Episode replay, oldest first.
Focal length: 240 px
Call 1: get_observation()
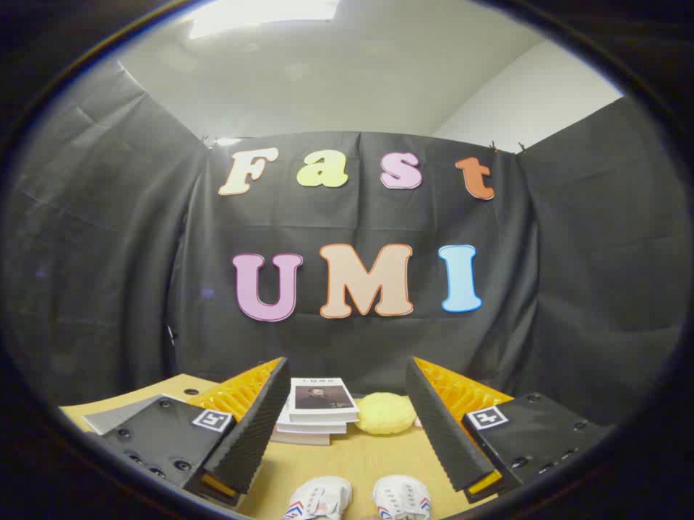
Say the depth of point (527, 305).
About 88.5 centimeters.
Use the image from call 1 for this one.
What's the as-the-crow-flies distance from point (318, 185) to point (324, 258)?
About 42.1 centimeters.
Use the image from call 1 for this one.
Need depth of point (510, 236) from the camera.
About 97.7 centimeters.
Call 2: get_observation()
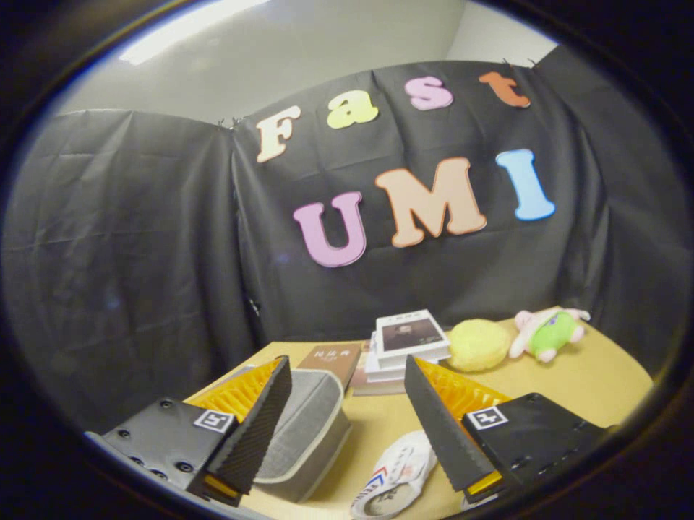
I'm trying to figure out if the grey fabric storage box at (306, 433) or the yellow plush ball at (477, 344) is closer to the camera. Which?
The grey fabric storage box.
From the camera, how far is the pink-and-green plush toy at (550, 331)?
About 37.4 centimeters.
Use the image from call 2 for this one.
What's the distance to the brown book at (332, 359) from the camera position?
About 62.7 centimeters.
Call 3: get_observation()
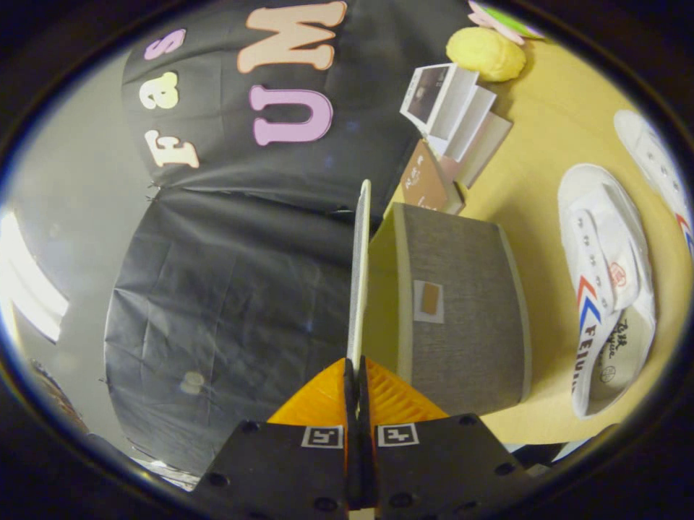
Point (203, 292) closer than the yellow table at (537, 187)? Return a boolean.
False
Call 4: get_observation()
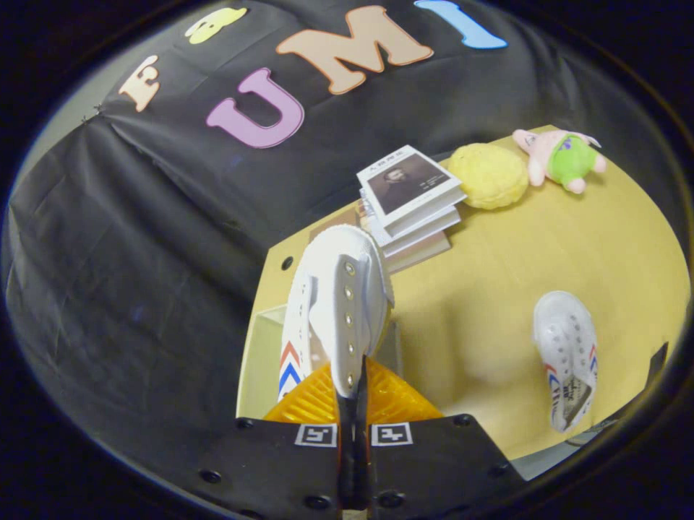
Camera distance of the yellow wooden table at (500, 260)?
About 35.1 centimeters.
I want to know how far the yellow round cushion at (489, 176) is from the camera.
About 35.6 centimeters.
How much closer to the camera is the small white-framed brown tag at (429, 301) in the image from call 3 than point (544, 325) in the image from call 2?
20.2 centimeters.
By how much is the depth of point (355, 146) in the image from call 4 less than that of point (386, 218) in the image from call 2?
21.4 centimeters.
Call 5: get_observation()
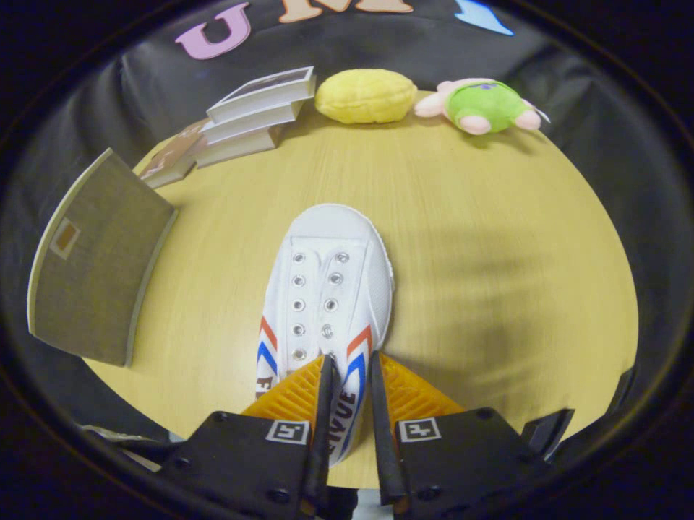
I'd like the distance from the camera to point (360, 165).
About 28.0 centimeters.
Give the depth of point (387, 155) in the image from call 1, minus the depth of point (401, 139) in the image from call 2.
27.9 centimeters.
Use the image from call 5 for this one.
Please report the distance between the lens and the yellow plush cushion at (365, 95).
About 26.6 centimeters.
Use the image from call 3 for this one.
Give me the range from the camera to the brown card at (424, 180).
About 48.9 centimeters.
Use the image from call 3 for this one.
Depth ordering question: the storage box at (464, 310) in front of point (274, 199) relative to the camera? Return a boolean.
True
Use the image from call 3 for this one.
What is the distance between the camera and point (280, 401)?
About 73.5 centimeters.
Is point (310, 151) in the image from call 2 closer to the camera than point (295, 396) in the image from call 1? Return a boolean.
False
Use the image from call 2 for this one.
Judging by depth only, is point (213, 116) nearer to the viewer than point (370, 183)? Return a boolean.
False
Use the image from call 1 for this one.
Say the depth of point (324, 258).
About 98.7 centimeters.
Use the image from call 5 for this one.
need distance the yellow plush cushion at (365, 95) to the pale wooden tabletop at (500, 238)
About 29.0 centimeters.
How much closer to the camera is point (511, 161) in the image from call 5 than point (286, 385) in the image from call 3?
52.3 centimeters.
